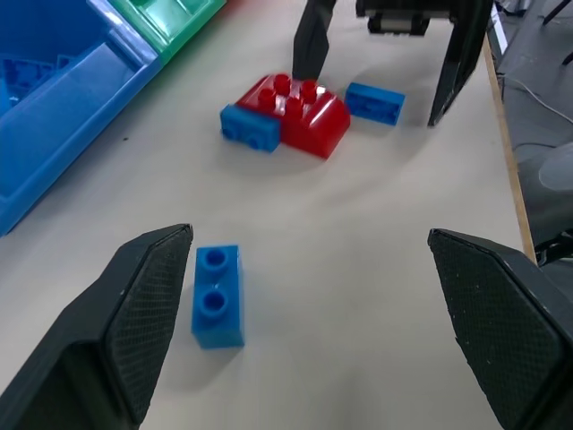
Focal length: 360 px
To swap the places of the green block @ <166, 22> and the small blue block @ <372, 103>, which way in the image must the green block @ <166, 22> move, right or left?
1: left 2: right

2: right

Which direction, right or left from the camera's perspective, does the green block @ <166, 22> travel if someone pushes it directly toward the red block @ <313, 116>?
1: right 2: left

1: right

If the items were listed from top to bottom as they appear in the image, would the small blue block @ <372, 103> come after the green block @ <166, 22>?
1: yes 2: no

1: yes

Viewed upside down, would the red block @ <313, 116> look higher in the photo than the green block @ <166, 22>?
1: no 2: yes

2: yes

